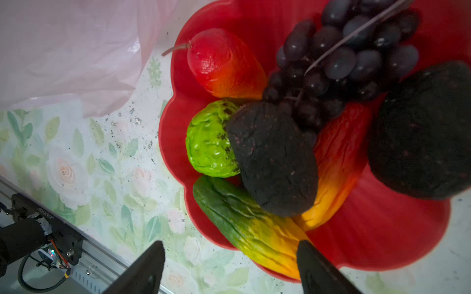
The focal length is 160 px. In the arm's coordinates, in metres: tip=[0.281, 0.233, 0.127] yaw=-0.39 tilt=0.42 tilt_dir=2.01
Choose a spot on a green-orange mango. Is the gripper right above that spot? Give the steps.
Green-orange mango: at (244, 223)
Going straight down, the gripper lands at: (247, 206)
Error right in the image: about 0.000 m
Error up in the image: about -0.011 m
Image right, in the arm's axes = (cos(yaw), sin(yaw)) = (cos(-0.39), sin(-0.39)) = (0.925, -0.380)
Image up, in the arm's axes = (-sin(yaw), cos(yaw)) = (0.380, 0.925)
Move = error right * image right + error up * image up = 0.000 * (0.925, -0.380) + (-0.011) * (0.380, 0.925) = (-0.004, -0.010) m
Goal = tip + move = (0.281, 0.233) + (-0.004, -0.010) = (0.277, 0.223) m
Distance to move = sqrt((-0.004)^2 + (-0.010)^2) = 0.011 m
Lined up (within 0.02 m)? 0.011 < 0.02, so yes
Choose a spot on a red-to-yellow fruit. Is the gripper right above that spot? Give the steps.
Red-to-yellow fruit: at (338, 163)
Going straight down, the gripper lands at: (247, 206)
Error right in the image: about 0.070 m
Error up in the image: about 0.037 m
Image right, in the arm's axes = (cos(yaw), sin(yaw)) = (cos(-0.39), sin(-0.39)) = (0.925, -0.380)
Image up, in the arm's axes = (-sin(yaw), cos(yaw)) = (0.380, 0.925)
Move = error right * image right + error up * image up = 0.070 * (0.925, -0.380) + 0.037 * (0.380, 0.925) = (0.079, 0.008) m
Goal = tip + move = (0.281, 0.233) + (0.079, 0.008) = (0.360, 0.241) m
Distance to move = sqrt(0.079^2 + 0.008^2) = 0.079 m
Lined up (within 0.02 m)? 0.079 >= 0.02, so no
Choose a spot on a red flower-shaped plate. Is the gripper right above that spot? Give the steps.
Red flower-shaped plate: at (382, 229)
Going straight down, the gripper lands at: (247, 206)
Error right in the image: about 0.112 m
Error up in the image: about -0.018 m
Image right, in the arm's axes = (cos(yaw), sin(yaw)) = (cos(-0.39), sin(-0.39)) = (0.925, -0.380)
Image up, in the arm's axes = (-sin(yaw), cos(yaw)) = (0.380, 0.925)
Move = error right * image right + error up * image up = 0.112 * (0.925, -0.380) + (-0.018) * (0.380, 0.925) = (0.097, -0.059) m
Goal = tip + move = (0.281, 0.233) + (0.097, -0.059) = (0.378, 0.174) m
Distance to move = sqrt(0.097^2 + (-0.059)^2) = 0.114 m
Lined up (within 0.02 m)? 0.114 >= 0.02, so no
